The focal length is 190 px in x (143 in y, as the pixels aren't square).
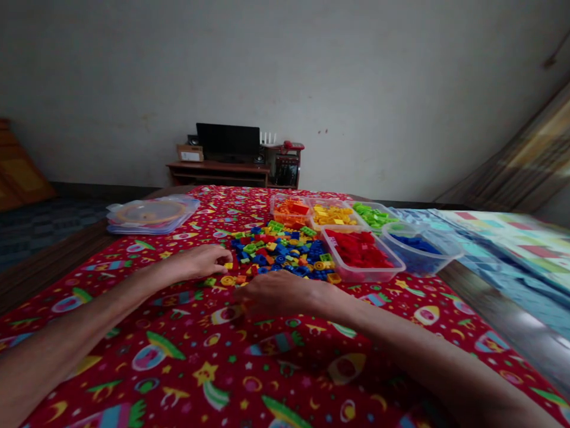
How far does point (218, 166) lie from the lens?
1633mm

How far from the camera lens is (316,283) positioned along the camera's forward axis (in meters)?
0.223

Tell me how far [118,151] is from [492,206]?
391.4 centimetres

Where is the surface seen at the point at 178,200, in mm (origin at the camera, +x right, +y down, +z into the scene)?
(-315, -52, 553)

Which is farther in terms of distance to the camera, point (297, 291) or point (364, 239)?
point (364, 239)

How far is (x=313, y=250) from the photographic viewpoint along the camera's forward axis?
400 mm

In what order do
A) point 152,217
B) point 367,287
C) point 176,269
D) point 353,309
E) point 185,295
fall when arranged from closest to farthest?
point 353,309, point 176,269, point 185,295, point 367,287, point 152,217

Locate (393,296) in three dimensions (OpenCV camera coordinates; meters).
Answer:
(0.192, 0.194, 0.324)

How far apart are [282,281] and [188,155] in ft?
5.366

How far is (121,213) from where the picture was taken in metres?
0.461

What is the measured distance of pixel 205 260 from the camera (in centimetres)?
28.7

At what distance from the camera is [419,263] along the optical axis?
15.21 inches

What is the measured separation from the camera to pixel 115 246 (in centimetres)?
39.5

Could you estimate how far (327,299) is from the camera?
0.653 ft

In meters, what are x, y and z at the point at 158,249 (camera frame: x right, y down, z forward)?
(-0.273, 0.100, 0.395)

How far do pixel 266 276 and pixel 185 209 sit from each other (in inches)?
15.40

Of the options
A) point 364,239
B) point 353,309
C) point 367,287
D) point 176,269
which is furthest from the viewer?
point 364,239

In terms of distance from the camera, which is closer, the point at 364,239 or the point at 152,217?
the point at 364,239

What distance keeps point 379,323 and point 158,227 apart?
1.615 ft

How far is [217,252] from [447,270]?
0.492 meters

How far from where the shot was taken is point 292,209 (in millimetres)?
542

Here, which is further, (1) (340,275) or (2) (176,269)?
(1) (340,275)

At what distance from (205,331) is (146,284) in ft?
0.381
